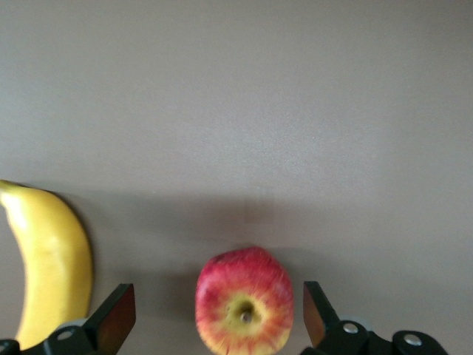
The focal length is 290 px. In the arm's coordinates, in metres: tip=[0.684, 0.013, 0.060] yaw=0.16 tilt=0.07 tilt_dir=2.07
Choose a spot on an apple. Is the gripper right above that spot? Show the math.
Apple: at (244, 303)
Going straight down, the gripper lands at: (224, 270)
Offset right in the picture ≈ 0.013 m
Offset up in the picture ≈ -0.021 m
Picture right, in the arm's axes = (cos(yaw), sin(yaw)) = (cos(0.16), sin(0.16)) = (0.987, 0.159)
Picture up, in the arm's axes = (-sin(yaw), cos(yaw)) = (-0.159, 0.987)
Move = offset right · picture right + offset up · picture up = 0.013 · (0.987, 0.159) + (-0.021) · (-0.159, 0.987) = (0.016, -0.019) m
Goal = tip + move = (0.684, 0.013) + (0.016, -0.019) = (0.700, -0.006) m
Distance to move = √(0.016² + (-0.019)²) = 0.025 m
Lined up (within 0.02 m)? 0.025 ≥ 0.02, so no
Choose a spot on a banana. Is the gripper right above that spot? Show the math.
Banana: at (52, 259)
Going straight down, the gripper lands at: (224, 270)
Offset right in the picture ≈ -0.129 m
Offset up in the picture ≈ 0.006 m
Picture right, in the arm's axes = (cos(yaw), sin(yaw)) = (cos(0.16), sin(0.16)) = (0.987, 0.159)
Picture up, in the arm's axes = (-sin(yaw), cos(yaw)) = (-0.159, 0.987)
Move = offset right · picture right + offset up · picture up = -0.129 · (0.987, 0.159) + 0.006 · (-0.159, 0.987) = (-0.128, -0.015) m
Goal = tip + move = (0.684, 0.013) + (-0.128, -0.015) = (0.556, -0.002) m
Distance to move = √((-0.128)² + (-0.015)²) = 0.129 m
Lined up (within 0.02 m)? 0.129 ≥ 0.02, so no
